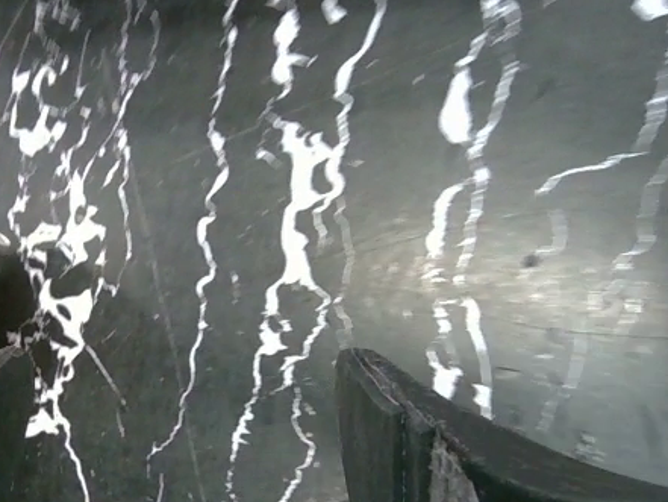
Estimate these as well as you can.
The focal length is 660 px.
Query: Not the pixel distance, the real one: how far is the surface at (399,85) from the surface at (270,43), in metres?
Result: 0.06 m
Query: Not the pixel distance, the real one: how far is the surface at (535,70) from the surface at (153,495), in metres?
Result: 0.21 m
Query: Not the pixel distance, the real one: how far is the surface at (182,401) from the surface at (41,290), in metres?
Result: 0.08 m
